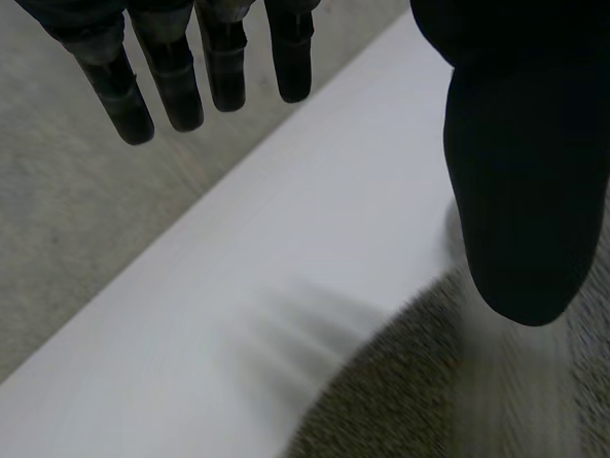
Nearer to camera: the spot at pixel (249, 147), or the spot at pixel (378, 107)?
spot at pixel (378, 107)
The spot at pixel (145, 244) — depth? Measure in cm.
63.9
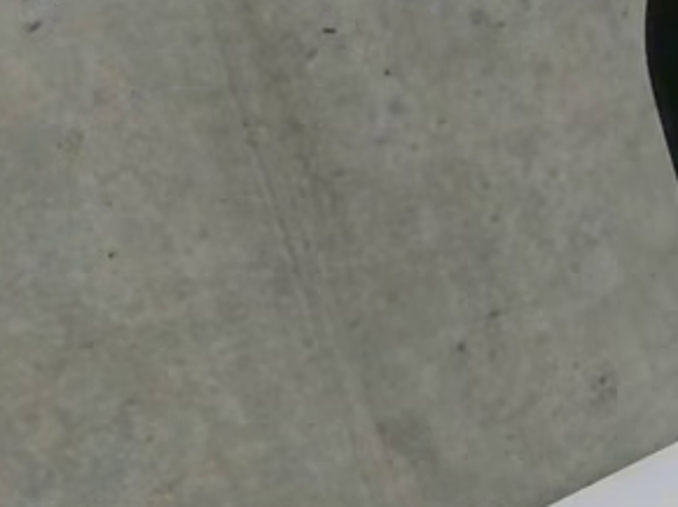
The spot at pixel (92, 253) — depth? Measure in cm.
65.8
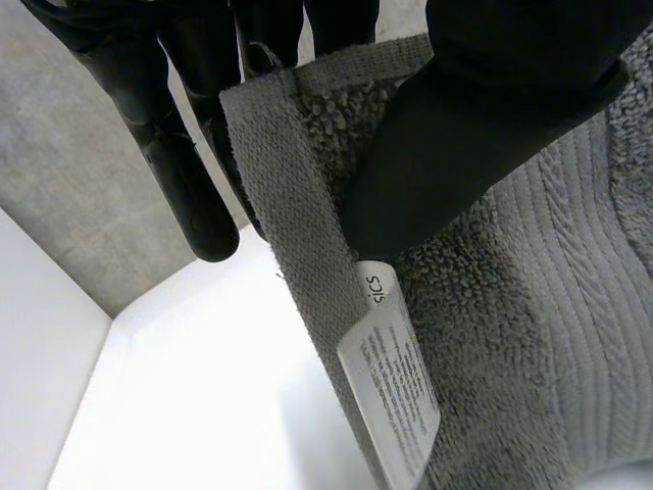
The spot at pixel (237, 287) — depth? Measure in cm.
57.5
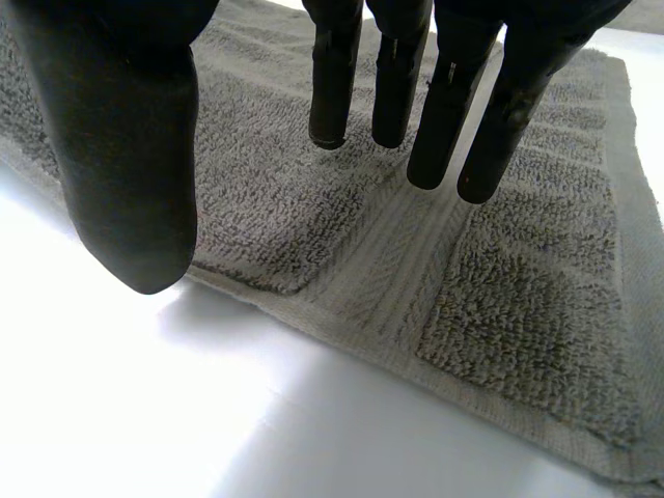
The spot at pixel (640, 42) — depth? Measure in cm.
51.8
